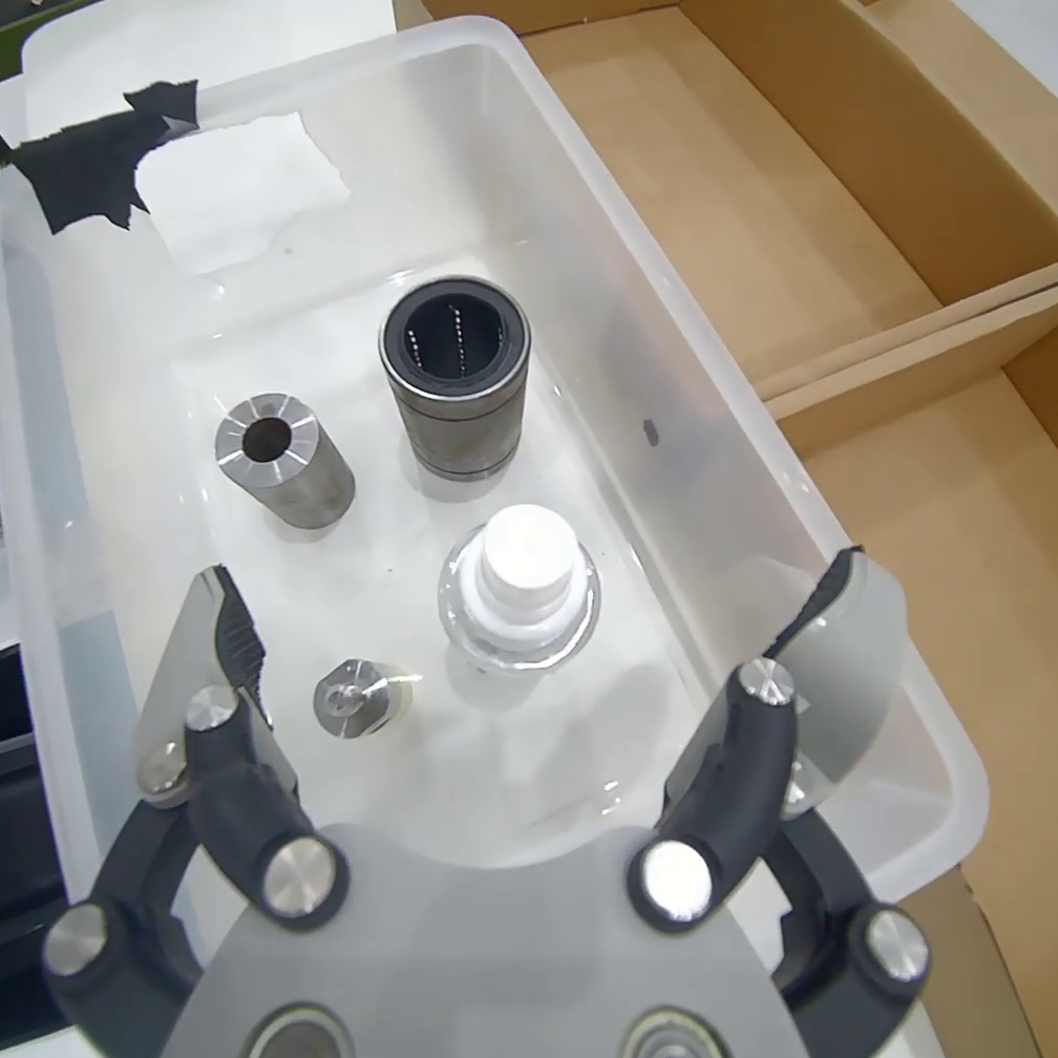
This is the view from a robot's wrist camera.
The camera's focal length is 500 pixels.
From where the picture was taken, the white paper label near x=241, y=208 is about twenty centimetres away.
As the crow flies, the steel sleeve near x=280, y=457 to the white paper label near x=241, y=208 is eleven centimetres.
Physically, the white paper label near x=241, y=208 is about seven centimetres in length.
